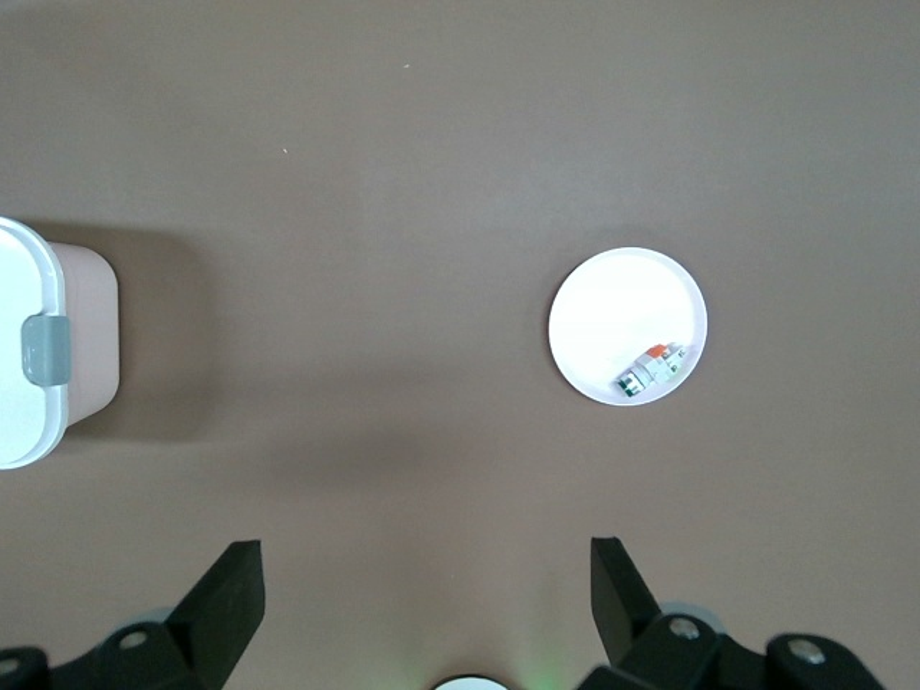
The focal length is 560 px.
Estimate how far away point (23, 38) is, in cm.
62.1
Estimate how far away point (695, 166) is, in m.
0.640
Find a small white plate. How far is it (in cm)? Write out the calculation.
Location: (630, 301)
Edge pixels: (549, 327), (706, 327)
Span in the image = 706 - 549 = 157 px
Actual span ≈ 18.3 cm
Distance = focal length × actual span / span in the image = 560 × 18.3 / 157 = 65.3 cm
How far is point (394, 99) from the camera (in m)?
0.631
